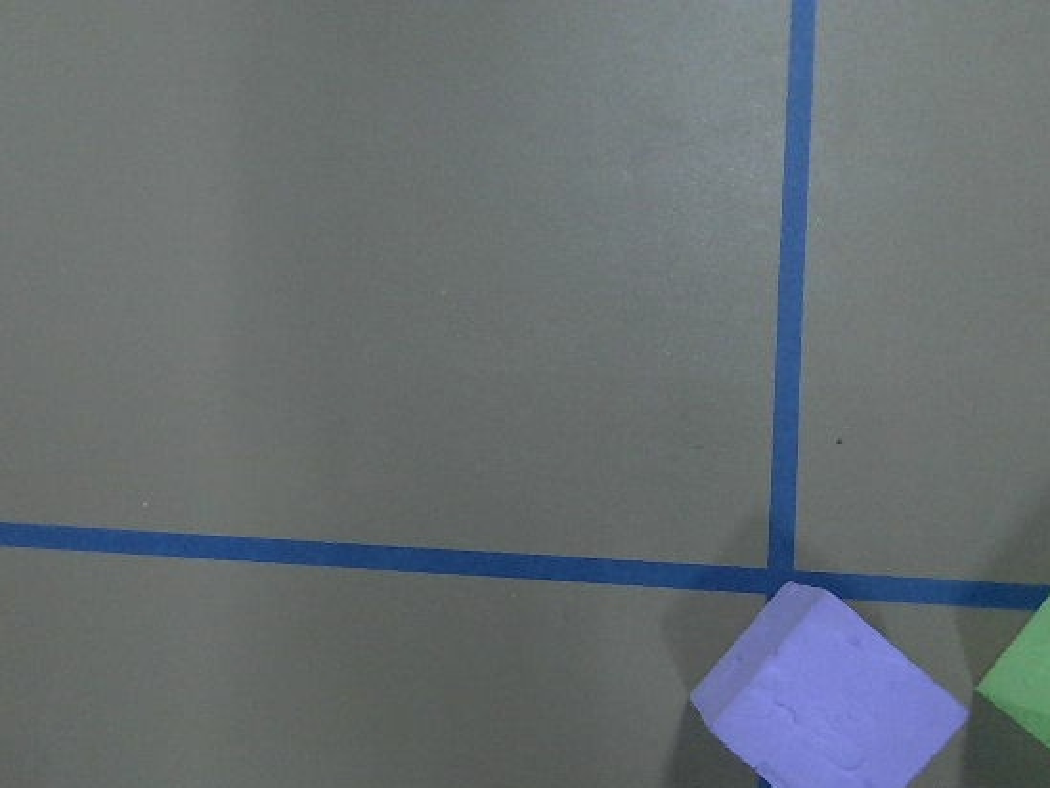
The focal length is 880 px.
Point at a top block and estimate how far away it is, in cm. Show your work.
Position in the image: (813, 699)
Opposite edges: (742, 635), (908, 782)
Apparent size = √((908 - 742)² + (782 - 635)²) = 222 px
Physical size ≈ 7.3 cm
Distance from the camera = focal length · physical size / apparent size = 880 · 7.3 / 222 = 28.9 cm
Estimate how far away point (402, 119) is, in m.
0.38
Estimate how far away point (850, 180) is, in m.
0.36
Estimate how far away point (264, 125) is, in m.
0.38
